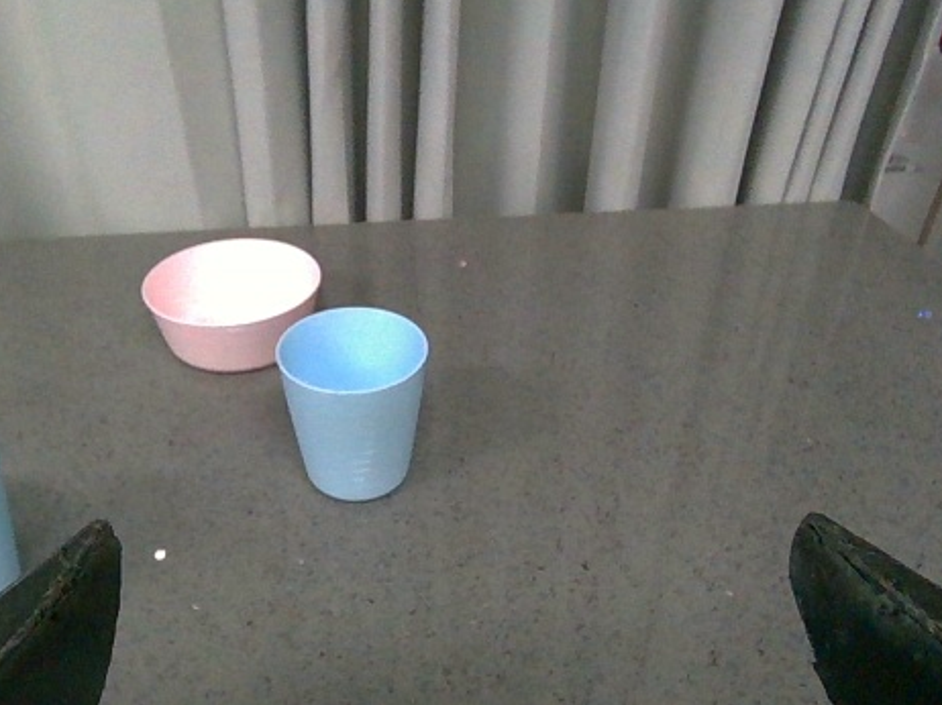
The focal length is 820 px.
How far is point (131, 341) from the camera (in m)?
0.568
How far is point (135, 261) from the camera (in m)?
0.669
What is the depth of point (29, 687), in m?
0.077
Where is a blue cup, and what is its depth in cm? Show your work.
Position in the image: (351, 363)
Opposite edges: (351, 308), (351, 500)
Span in pixels = 500 - 308 = 192 px
Real span ≈ 10.3 cm
Distance = focal length × real span / span in pixels = 820 × 10.3 / 192 = 44.0 cm
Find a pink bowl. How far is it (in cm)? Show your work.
Position in the image: (225, 298)
Opposite edges: (145, 305), (312, 305)
Span in pixels = 312 - 145 = 167 px
Real span ≈ 11.1 cm
Distance = focal length × real span / span in pixels = 820 × 11.1 / 167 = 54.5 cm
